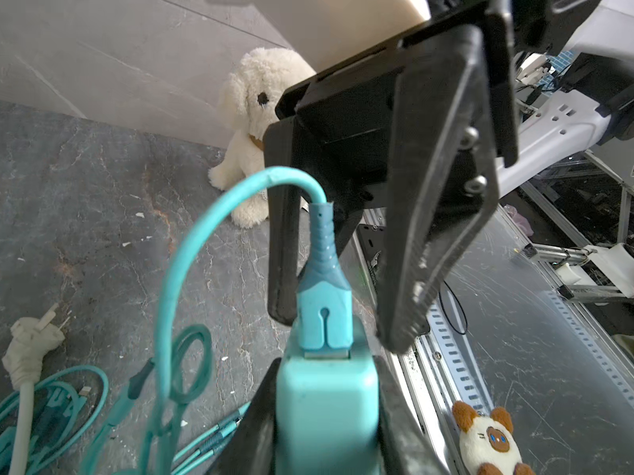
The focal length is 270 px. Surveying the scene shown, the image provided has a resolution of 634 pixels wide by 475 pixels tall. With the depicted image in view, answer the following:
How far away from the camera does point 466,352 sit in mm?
399

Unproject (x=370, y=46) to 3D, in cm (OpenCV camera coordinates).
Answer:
(2.1, -7.1, 10.1)

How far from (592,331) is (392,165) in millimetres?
756

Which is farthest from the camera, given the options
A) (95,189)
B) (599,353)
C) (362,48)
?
(599,353)

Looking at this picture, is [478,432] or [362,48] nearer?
[362,48]

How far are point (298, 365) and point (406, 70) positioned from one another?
8.5 centimetres

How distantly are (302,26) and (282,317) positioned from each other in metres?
0.10

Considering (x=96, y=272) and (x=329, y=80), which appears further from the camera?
(x=96, y=272)

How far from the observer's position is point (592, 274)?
69.4 cm

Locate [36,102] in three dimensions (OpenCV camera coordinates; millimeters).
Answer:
(-472, -213, 461)

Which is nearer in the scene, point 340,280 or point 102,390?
point 340,280

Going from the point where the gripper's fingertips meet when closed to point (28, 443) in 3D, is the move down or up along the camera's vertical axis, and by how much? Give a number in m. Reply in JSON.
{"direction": "down", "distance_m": 0.089}

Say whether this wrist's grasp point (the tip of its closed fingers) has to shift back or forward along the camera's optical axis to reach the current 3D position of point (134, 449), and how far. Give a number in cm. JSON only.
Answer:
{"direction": "forward", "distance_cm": 13.5}

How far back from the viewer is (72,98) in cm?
46.7

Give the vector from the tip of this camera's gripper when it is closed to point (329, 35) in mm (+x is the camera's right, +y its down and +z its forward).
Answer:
(1, -120, 4)

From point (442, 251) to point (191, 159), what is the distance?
47.2 cm

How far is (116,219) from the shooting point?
13.72 inches

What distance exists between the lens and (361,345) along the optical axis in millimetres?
78

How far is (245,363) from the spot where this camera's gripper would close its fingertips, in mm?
229

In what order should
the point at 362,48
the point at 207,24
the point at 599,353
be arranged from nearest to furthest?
the point at 362,48 < the point at 207,24 < the point at 599,353

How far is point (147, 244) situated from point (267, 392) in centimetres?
32.7

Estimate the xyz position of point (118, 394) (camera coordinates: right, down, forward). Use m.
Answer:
(-0.174, 0.129, 0.249)

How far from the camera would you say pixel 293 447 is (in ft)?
0.22

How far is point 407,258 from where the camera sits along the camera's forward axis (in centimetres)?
7.0

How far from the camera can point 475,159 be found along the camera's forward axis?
8.8 cm

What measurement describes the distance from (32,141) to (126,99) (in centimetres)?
15.8

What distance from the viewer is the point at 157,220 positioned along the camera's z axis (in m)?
0.37
